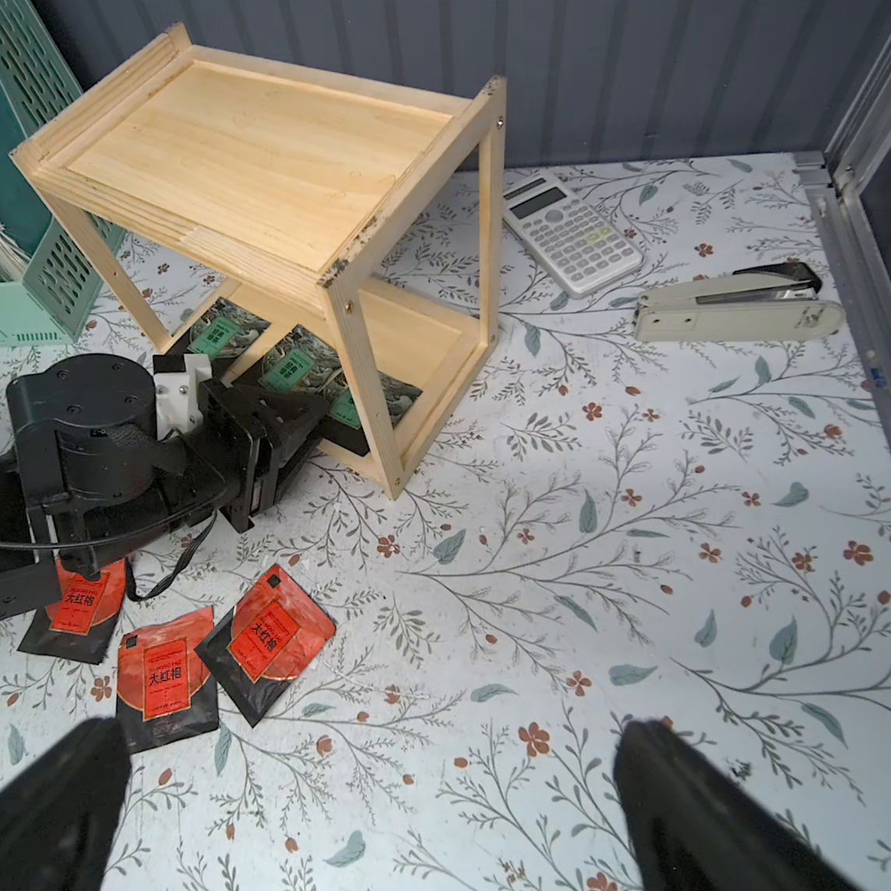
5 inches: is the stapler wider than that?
No
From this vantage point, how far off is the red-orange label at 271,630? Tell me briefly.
16.1 inches, roughly.
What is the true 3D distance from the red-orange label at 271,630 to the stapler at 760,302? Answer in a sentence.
My estimate is 19.0 inches.
